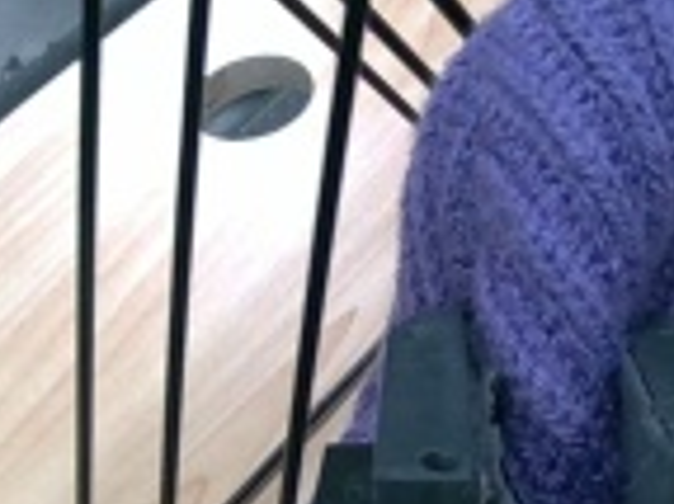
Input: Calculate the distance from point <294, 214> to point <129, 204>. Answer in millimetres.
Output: About 64 millimetres.
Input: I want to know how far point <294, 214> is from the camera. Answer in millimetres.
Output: About 365 millimetres.
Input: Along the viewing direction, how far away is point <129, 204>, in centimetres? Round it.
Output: About 38 centimetres.
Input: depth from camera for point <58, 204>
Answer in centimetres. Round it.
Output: About 39 centimetres.
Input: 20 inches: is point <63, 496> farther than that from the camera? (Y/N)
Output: N.
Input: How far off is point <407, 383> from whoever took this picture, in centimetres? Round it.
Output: About 9 centimetres.
